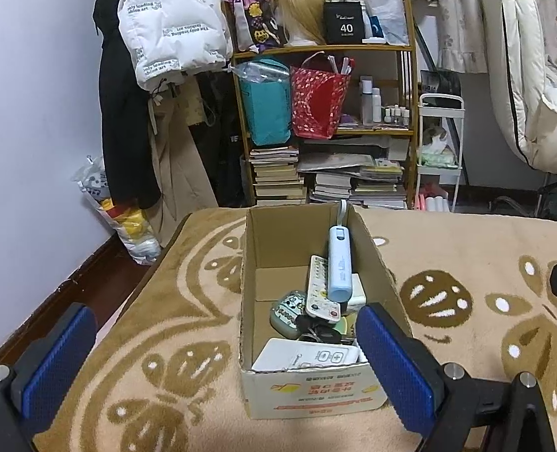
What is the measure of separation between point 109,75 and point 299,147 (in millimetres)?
800

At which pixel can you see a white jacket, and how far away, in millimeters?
(171, 0), 691 millimeters

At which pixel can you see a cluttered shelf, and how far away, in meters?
[327,49], 0.973 meters

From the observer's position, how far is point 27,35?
66.1 centimetres

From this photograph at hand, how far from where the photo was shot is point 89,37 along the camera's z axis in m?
0.941

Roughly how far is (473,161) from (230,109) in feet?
4.022

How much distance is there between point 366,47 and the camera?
951 mm

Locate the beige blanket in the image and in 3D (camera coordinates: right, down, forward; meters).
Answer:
(181, 450), at (-0.087, 0.231, 0.241)

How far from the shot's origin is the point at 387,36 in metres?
0.935

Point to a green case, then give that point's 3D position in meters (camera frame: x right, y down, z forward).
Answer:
(289,310), at (0.015, 0.103, 0.366)

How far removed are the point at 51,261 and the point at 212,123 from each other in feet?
2.848

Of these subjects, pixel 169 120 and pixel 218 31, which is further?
pixel 169 120

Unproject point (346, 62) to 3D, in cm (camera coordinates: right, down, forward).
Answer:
(25.5, -55.5, 94.3)

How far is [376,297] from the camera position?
322 millimetres

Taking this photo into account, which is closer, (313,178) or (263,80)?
(263,80)

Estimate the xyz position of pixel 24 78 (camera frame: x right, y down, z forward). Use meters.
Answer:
(-0.857, -0.521, 0.704)

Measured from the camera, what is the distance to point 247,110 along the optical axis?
1.107m

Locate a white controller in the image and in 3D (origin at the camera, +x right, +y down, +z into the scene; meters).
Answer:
[306,358], at (0.032, 0.134, 0.294)

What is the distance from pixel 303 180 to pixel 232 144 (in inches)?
13.14

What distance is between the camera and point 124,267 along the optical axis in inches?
50.21

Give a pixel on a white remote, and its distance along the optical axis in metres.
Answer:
[320, 288], 0.374 metres

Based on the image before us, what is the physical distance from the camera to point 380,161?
1236 mm

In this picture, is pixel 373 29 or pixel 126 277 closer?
pixel 373 29
